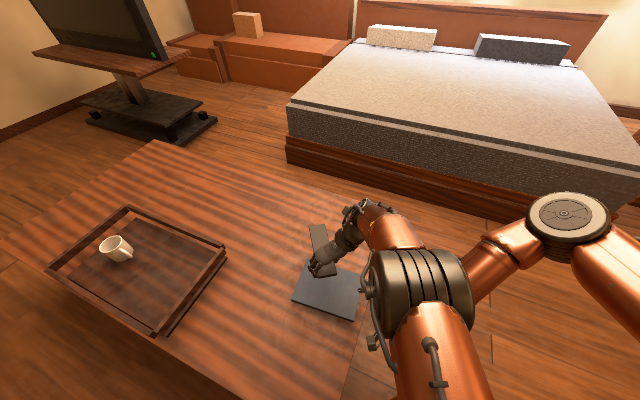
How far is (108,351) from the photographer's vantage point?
111.6 centimetres

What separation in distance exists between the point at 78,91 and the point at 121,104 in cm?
101.8

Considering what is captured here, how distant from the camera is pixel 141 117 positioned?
6.792 ft

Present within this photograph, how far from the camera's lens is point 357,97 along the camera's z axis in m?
1.637

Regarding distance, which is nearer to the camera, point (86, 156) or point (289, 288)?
point (289, 288)

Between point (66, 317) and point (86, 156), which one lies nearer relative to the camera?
point (66, 317)

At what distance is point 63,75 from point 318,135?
2.978m

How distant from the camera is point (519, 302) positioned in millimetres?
1236

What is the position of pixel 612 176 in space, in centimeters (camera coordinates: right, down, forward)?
(143.3, -11.5, 116.2)

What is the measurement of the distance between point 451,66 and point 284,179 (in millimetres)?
1801

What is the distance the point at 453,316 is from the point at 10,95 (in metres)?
3.827

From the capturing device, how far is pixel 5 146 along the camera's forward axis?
223.2 cm

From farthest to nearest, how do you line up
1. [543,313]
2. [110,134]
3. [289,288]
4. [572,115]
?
[110,134], [572,115], [543,313], [289,288]

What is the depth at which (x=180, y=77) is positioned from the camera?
3259 millimetres

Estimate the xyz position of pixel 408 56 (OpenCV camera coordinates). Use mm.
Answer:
(805, -1305, 2156)

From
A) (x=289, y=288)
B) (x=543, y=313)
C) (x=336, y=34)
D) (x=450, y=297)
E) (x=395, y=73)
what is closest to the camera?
(x=450, y=297)

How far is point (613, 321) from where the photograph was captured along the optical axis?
117.0 cm

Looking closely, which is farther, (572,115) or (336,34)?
(336,34)

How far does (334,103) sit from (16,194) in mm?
2498

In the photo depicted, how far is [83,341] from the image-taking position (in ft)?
3.756

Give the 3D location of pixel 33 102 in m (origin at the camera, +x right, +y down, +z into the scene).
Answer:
(-2.890, -0.983, 2.392)

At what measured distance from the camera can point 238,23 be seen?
2.801 metres

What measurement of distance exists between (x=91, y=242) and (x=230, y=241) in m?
0.521
